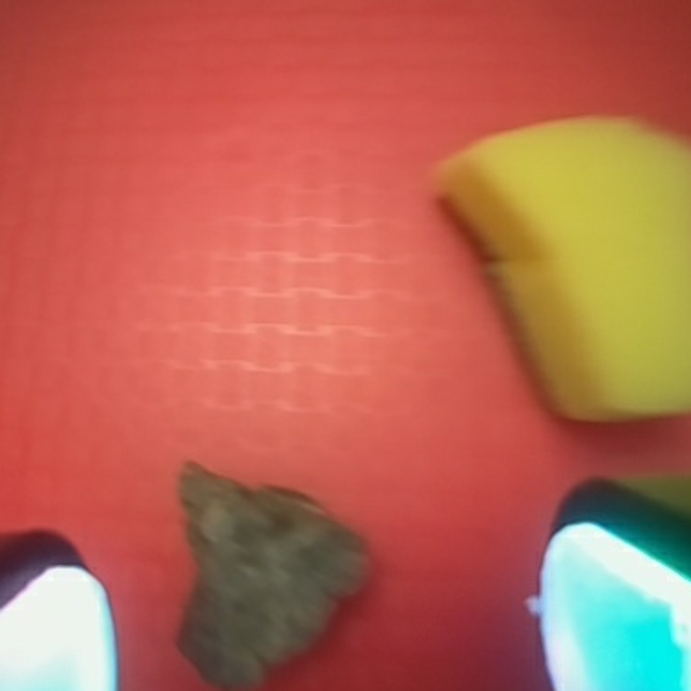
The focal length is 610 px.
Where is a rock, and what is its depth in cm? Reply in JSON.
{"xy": [264, 574], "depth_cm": 9.6}
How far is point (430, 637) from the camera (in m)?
0.119
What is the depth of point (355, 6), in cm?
14.9
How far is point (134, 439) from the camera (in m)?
0.132
